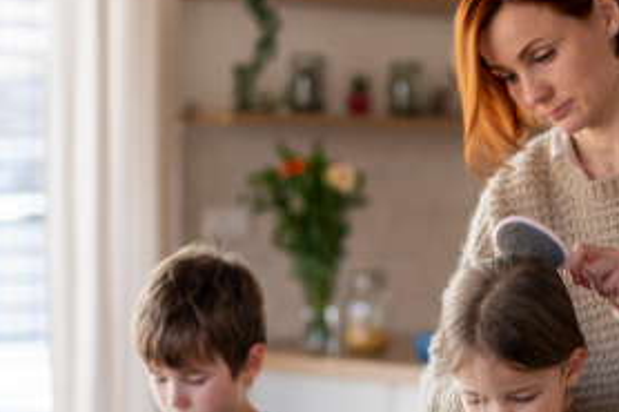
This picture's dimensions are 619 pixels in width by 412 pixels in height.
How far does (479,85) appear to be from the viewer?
6.35 feet

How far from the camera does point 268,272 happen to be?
4.54m

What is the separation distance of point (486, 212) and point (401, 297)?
287 cm

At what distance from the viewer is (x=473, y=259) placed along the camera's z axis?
6.24ft

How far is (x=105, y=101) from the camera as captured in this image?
13.3 feet

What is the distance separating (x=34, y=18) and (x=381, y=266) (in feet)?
4.50

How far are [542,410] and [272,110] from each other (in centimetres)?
294

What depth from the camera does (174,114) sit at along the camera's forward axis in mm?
4241

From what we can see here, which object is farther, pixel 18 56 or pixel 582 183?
pixel 18 56

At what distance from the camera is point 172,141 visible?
4.21 m

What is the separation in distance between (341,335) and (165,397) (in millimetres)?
2326

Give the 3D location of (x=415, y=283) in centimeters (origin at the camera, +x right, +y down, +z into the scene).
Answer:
(34, 25, 484)

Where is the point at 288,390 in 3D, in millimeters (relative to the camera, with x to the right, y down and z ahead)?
(-57, 493, 3984)

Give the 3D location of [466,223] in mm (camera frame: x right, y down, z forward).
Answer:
(521, 59, 4944)

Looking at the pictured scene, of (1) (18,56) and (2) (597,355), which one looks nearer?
(2) (597,355)

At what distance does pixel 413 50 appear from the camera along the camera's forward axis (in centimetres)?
484

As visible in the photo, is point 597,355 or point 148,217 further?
point 148,217

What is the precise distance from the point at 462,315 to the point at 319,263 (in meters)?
2.53

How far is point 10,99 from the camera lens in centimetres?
403

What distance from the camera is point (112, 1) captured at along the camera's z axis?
410 cm

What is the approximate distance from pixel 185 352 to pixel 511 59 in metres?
0.58
